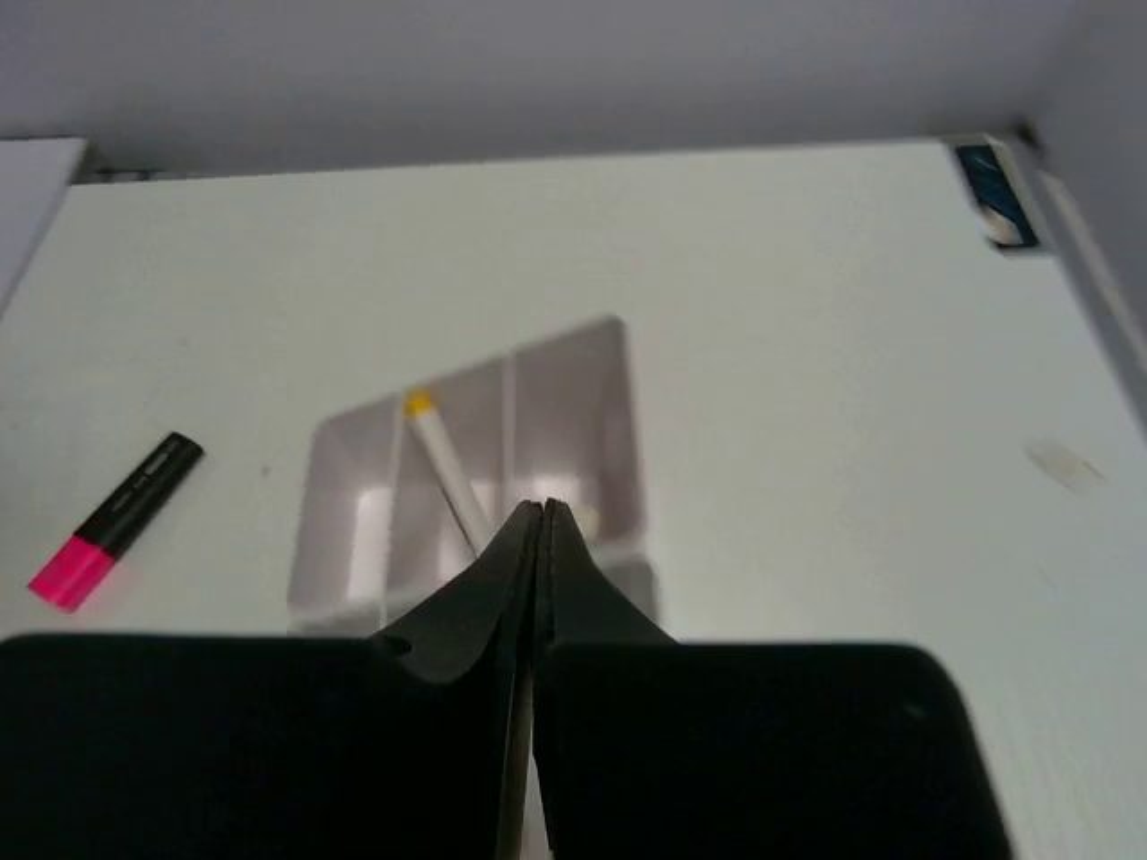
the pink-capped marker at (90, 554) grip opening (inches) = 1
